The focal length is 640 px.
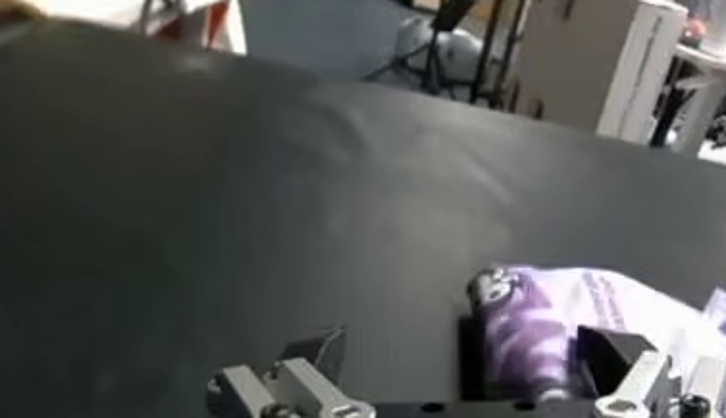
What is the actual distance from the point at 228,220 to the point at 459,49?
11.416 ft

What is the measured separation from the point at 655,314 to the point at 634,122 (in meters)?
1.13

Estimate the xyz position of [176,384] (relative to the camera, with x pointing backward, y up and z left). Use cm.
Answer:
(-21.7, -5.7, 6.0)

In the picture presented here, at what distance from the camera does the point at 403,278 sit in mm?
297

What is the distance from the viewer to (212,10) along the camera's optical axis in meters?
1.09

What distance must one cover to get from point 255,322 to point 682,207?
34.4 centimetres

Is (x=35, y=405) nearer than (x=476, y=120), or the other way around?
(x=35, y=405)

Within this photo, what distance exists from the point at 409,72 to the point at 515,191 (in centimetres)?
334.5

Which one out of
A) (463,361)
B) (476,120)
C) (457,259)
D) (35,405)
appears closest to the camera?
(35,405)

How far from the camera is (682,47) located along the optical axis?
131.5 cm

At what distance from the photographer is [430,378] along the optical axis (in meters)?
0.24

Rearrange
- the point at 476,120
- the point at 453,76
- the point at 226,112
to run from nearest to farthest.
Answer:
1. the point at 226,112
2. the point at 476,120
3. the point at 453,76

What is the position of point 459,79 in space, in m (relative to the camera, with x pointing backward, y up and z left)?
(-3.647, 0.755, -0.568)

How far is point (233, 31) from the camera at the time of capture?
1118mm

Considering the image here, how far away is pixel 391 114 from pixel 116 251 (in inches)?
10.53

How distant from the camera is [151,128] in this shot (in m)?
0.39

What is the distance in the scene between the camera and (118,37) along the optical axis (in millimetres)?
524

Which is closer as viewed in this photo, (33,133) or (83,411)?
(83,411)

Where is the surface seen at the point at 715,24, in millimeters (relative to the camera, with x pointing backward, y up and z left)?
(-1288, 405, -771)

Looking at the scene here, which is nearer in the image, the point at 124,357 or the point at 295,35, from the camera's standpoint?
the point at 124,357

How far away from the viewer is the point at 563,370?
0.23 metres

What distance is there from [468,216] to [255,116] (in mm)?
165

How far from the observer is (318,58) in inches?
139.66
